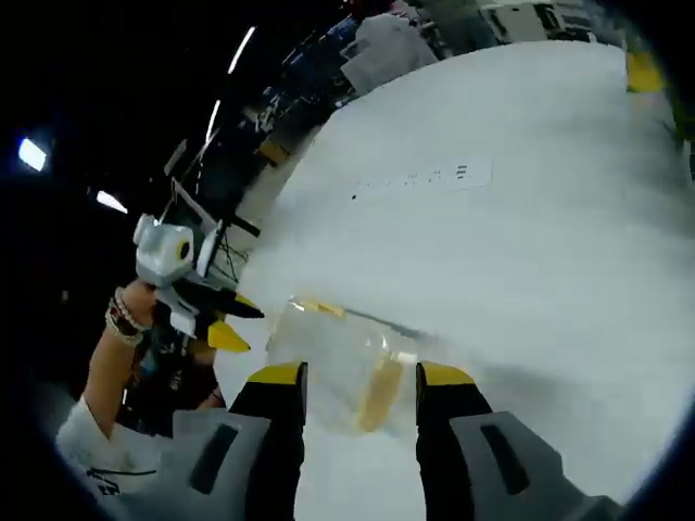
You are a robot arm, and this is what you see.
[request] What distance is the point at x=386, y=178 from the camera at in meters? No need to be exact. Reply in plain English.
[reply] I'd estimate 0.39 m.
[request] What distance is the point at x=286, y=123 from the camera at in meters? No need to be exact. Reply in plain English.
[reply] I'd estimate 4.61 m.
[request] What distance is the point at x=278, y=101 from the camera at in meters? No need to be exact. Reply in plain English.
[reply] I'd estimate 4.18 m.
